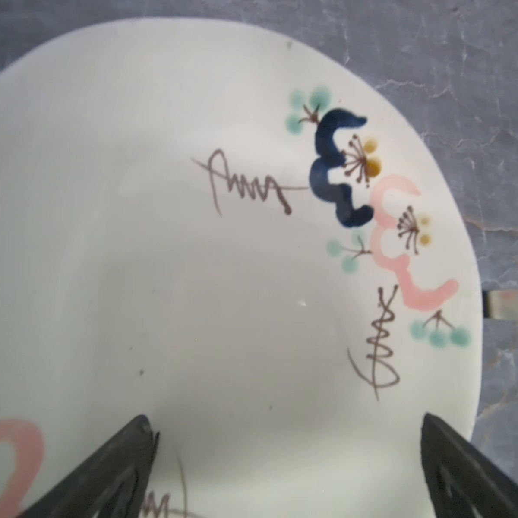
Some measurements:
How far should the end effector advance along its axis to be level with the floral plate seen at (191, 269)?
A. 9.3 centimetres
B. 5.6 centimetres
C. 3.4 centimetres
Answer:
C
how far to strafe and how far to raise or lower to aim at the floral plate seen at (191, 269)
A. right: 3.5 centimetres, then up: 3.7 centimetres
B. left: 3.5 centimetres, then up: 3.7 centimetres
C. left: 3.5 centimetres, then down: 3.7 centimetres
D. right: 3.5 centimetres, then down: 3.7 centimetres
Answer:
B
